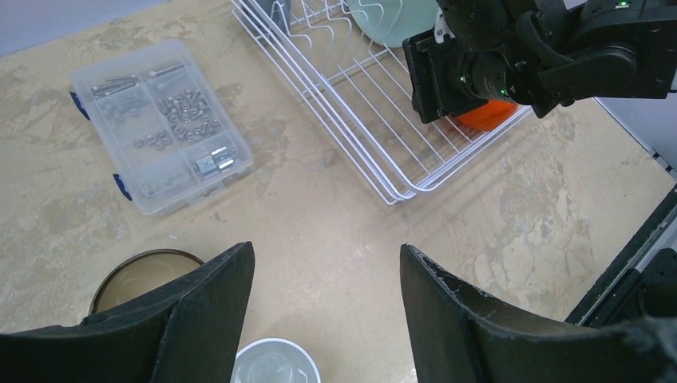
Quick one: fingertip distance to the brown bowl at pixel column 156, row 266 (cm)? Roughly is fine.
roughly 27cm

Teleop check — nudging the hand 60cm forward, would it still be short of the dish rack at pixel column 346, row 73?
no

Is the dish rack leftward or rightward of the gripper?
right

